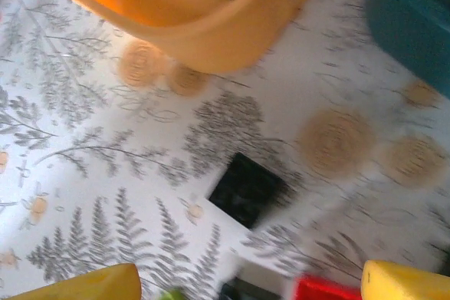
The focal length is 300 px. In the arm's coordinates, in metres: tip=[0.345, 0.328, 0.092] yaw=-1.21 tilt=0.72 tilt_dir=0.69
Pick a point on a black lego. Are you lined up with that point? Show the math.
Black lego: at (247, 188)
Spot straight below the gripper: (287, 258)
Gap right in the image ≈ -0.017 m
Gap up in the image ≈ 0.037 m
Image right, in the arm's axes = (cos(yaw), sin(yaw)) = (cos(-1.21), sin(-1.21)) = (0.353, -0.936)
Image up, in the arm's axes = (-sin(yaw), cos(yaw)) = (0.936, 0.353)
Move = gap right × image right + gap up × image up = -0.017 × (0.353, -0.936) + 0.037 × (0.936, 0.353) = (0.029, 0.029) m
New position = tip + move = (0.345, 0.328) + (0.029, 0.029) = (0.374, 0.357) m
Length of the move = √(0.029² + 0.029²) = 0.041 m
Lined up (within 0.02 m)? 0.041 ≥ 0.02, so no
